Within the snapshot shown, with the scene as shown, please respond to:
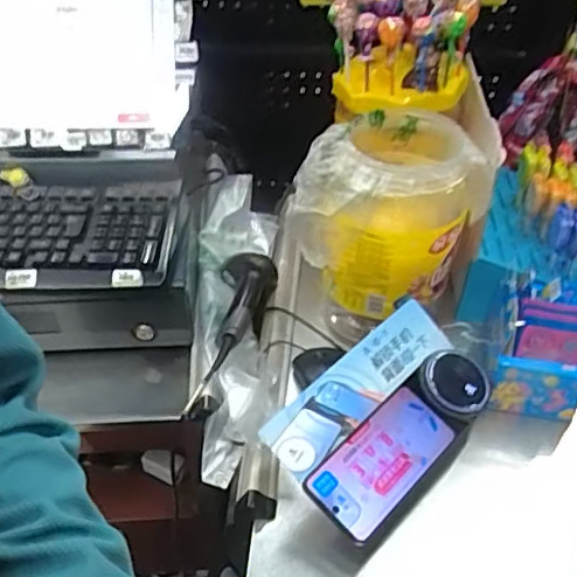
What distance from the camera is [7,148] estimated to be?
29.91 inches

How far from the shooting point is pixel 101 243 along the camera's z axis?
2.305 feet

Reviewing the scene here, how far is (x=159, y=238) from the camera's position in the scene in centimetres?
71.5

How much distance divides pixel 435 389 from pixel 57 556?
0.430 meters

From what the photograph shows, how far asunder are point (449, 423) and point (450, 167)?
24.1 cm

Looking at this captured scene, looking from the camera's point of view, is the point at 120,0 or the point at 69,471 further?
the point at 120,0

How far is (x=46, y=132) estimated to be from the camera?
0.741 meters

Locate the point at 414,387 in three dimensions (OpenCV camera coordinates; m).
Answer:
(0.123, 0.099, 0.639)

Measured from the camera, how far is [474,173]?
663 mm

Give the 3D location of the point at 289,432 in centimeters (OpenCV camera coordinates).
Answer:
(0.0, 13.2, 58.2)

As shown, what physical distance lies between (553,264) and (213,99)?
2.154 feet

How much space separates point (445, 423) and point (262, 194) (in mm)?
726

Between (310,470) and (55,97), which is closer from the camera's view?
(310,470)

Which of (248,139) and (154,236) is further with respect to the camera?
(248,139)

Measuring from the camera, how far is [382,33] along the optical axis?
70.9cm

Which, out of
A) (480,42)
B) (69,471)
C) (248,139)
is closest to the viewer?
(69,471)

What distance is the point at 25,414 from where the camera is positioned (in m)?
0.363

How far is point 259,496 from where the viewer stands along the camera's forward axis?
0.611 m

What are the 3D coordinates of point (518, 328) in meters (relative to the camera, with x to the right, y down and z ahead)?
(0.221, 0.041, 0.637)

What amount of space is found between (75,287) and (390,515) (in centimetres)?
39.3

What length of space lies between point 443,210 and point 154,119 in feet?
1.094

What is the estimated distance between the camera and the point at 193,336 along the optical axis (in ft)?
2.428

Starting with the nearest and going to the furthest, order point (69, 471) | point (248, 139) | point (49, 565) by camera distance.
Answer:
point (49, 565)
point (69, 471)
point (248, 139)
